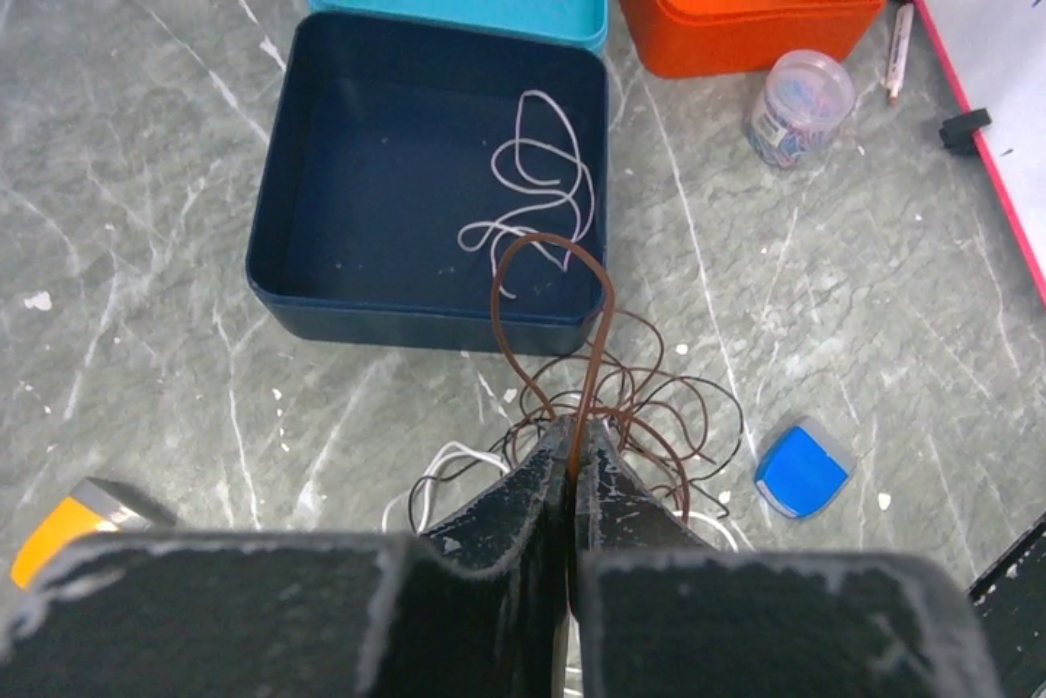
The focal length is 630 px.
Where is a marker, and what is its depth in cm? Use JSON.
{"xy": [895, 71], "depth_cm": 50.1}
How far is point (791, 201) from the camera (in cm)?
45.2
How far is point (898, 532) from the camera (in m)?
0.391
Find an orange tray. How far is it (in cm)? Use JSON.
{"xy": [699, 37], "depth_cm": 43.3}
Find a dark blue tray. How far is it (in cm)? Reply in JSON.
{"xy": [400, 87], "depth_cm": 41.7}
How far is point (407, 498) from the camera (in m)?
0.343
